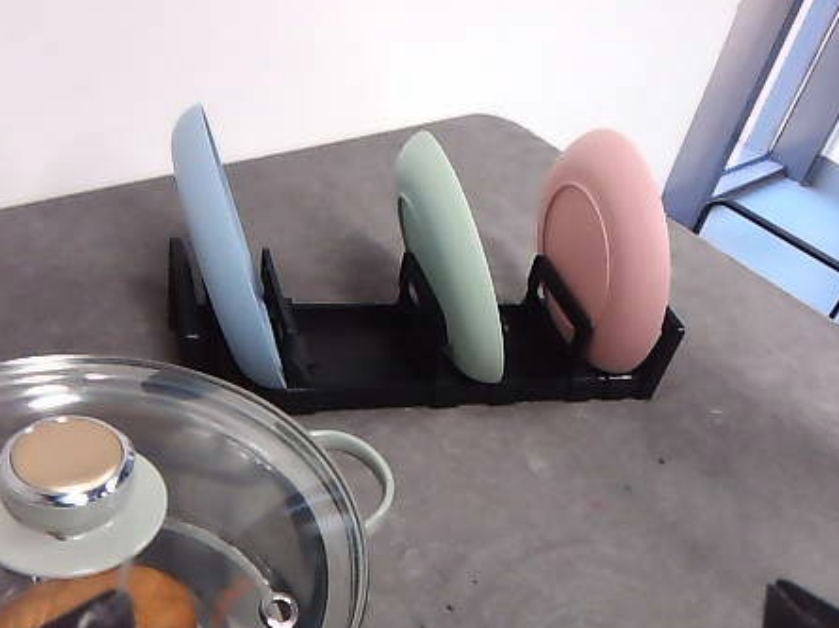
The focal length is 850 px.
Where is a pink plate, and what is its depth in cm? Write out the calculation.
Pixel: (606, 238)
Edges: (568, 150), (654, 343)
Apparent span = sqrt((654 - 568)**2 + (343 - 150)**2) = 211 px
Real span ~ 16.9 cm
Depth = focal length * real span / apparent span = 850 * 16.9 / 211 = 68.1 cm
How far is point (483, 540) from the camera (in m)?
0.60
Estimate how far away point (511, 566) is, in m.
0.59
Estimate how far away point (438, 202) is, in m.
0.60
